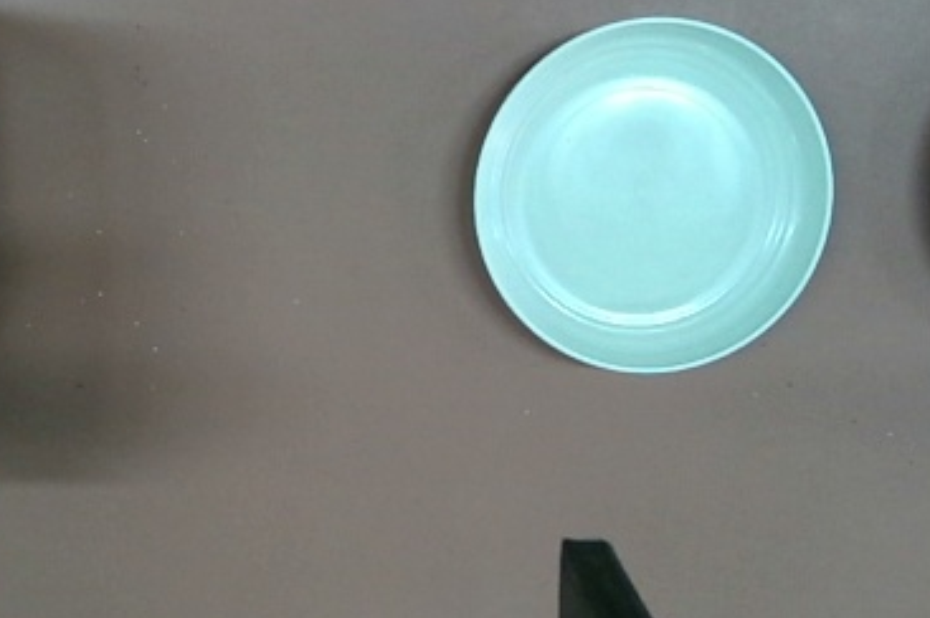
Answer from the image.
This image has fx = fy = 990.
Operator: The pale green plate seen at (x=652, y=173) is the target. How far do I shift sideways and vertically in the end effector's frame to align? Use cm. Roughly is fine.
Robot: 19 cm to the right / 4 cm up
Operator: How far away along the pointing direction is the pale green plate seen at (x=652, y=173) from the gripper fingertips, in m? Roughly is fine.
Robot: 0.40 m
